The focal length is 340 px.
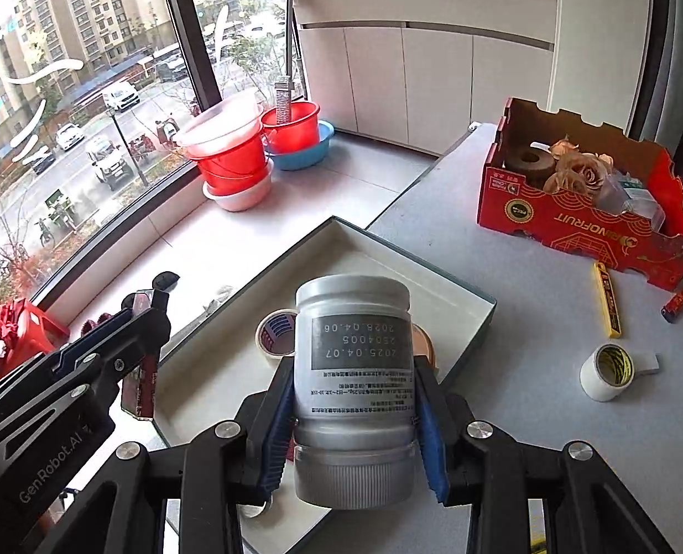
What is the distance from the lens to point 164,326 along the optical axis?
0.492 feet

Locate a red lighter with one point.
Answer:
(678, 304)

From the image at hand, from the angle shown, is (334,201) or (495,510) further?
(334,201)

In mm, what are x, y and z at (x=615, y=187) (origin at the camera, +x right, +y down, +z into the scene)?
(338, -112, 310)

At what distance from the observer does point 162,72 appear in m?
1.117

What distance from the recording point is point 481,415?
25.1 centimetres

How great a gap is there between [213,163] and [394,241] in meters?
1.076

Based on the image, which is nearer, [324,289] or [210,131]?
[324,289]

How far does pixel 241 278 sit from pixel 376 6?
3.767ft

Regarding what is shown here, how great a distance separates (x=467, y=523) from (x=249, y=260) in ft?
3.670

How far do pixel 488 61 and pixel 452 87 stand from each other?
0.190 m

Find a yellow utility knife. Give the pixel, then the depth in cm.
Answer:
(606, 301), 28.3 cm

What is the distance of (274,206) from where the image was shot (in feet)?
4.532

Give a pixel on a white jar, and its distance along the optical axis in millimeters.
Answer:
(354, 364), 92 millimeters

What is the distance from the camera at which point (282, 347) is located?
12.52 inches

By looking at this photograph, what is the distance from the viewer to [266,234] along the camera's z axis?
127.4 cm

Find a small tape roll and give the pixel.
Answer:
(606, 373)

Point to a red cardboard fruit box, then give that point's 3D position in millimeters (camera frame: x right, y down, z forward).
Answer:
[589,210], at (261, -71, 286)

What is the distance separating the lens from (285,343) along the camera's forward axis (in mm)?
322

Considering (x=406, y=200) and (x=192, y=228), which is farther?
(x=192, y=228)

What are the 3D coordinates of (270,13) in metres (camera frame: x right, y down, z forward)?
(-0.365, -1.291, 1.279)

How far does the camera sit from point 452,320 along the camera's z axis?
312 millimetres
